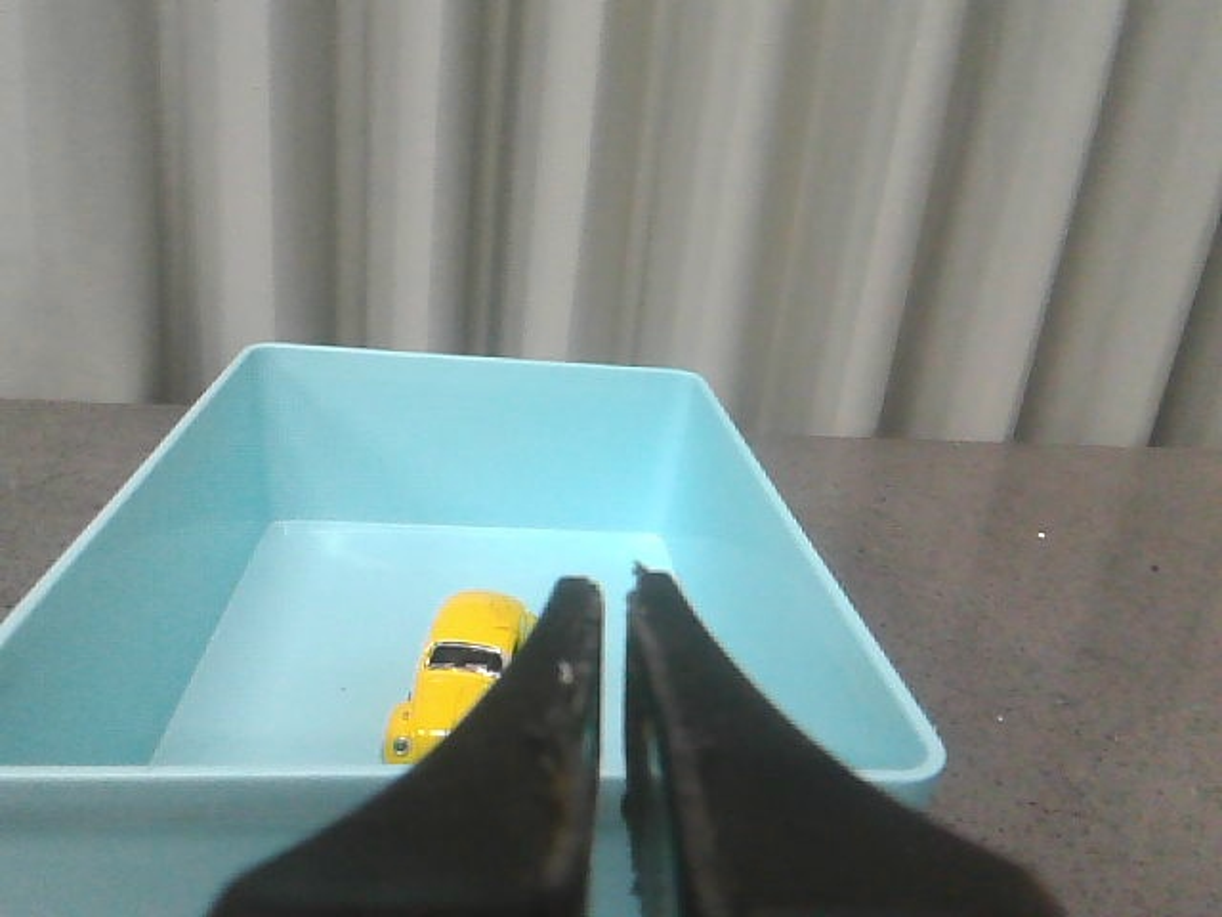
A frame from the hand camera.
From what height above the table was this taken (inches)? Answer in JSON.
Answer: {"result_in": 9.8}
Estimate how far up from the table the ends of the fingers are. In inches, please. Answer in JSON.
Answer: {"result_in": 7.0}
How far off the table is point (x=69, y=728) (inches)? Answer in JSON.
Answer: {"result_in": 2.2}
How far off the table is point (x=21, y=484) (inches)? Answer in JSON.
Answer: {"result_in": 0.0}
